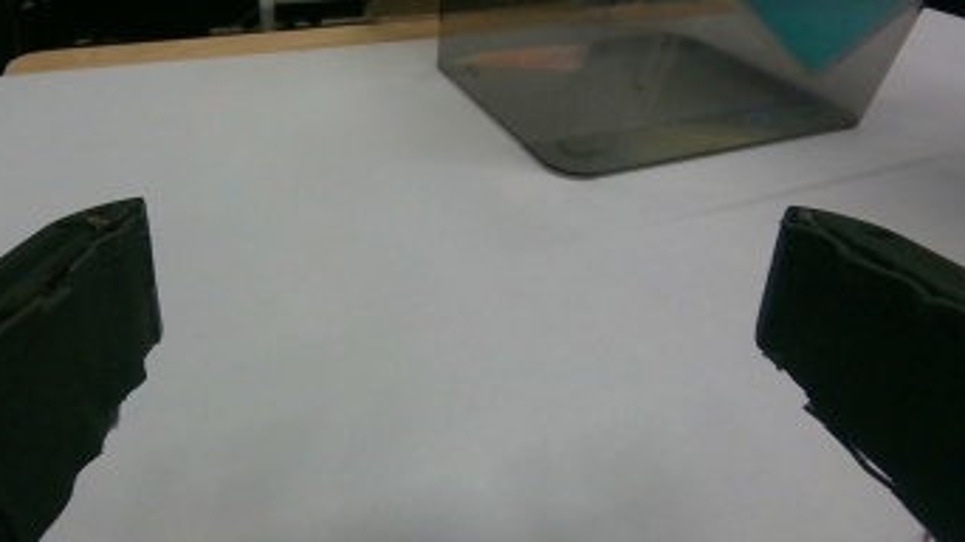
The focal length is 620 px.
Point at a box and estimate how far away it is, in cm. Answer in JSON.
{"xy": [602, 49], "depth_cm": 26.8}
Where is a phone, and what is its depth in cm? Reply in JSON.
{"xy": [822, 4], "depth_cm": 29.7}
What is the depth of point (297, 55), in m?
0.43
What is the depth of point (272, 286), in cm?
23.6
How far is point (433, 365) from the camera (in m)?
0.21
